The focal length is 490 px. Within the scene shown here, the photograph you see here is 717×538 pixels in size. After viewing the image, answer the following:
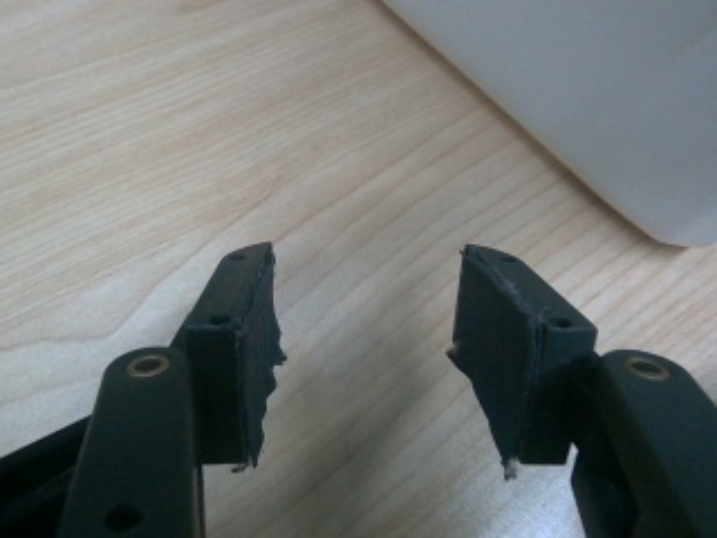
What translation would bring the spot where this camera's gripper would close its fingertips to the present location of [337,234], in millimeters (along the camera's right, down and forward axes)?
(-8, -12, 25)

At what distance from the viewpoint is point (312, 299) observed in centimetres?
12.7

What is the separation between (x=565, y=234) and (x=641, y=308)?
1.07 inches

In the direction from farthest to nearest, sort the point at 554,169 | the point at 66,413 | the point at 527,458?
the point at 554,169
the point at 66,413
the point at 527,458

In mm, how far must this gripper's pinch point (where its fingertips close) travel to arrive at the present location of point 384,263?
23

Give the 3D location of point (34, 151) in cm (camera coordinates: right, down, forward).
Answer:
(-10.2, -3.7, 14.5)

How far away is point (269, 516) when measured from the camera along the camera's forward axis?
0.339 ft

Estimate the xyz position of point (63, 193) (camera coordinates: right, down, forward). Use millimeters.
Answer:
(-88, -22, 138)

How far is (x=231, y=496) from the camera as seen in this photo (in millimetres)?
105

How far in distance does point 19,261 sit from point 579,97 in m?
0.16

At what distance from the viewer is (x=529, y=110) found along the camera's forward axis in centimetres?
14.5

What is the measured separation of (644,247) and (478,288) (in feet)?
0.26

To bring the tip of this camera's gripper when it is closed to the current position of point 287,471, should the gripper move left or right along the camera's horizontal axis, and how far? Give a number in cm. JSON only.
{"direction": "left", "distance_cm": 1.7}

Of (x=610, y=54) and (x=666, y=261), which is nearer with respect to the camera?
(x=610, y=54)

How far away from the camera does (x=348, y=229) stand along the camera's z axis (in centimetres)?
13.8

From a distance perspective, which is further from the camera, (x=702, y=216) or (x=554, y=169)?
(x=554, y=169)

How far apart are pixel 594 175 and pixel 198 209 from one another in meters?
0.11

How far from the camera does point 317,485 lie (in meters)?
0.11

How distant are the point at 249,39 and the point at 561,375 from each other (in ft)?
0.51

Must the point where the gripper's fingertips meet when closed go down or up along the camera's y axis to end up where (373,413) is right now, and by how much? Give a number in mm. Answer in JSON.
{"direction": "down", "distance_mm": 32}

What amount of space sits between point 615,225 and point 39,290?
0.528 ft

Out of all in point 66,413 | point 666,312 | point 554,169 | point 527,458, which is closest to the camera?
point 527,458

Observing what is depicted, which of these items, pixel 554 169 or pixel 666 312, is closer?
pixel 666 312

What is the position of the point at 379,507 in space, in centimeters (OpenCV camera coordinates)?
(0.4, 5.2, 10.6)

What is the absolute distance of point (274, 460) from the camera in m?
0.11

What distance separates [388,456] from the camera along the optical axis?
0.11 meters

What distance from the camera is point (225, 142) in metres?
0.15
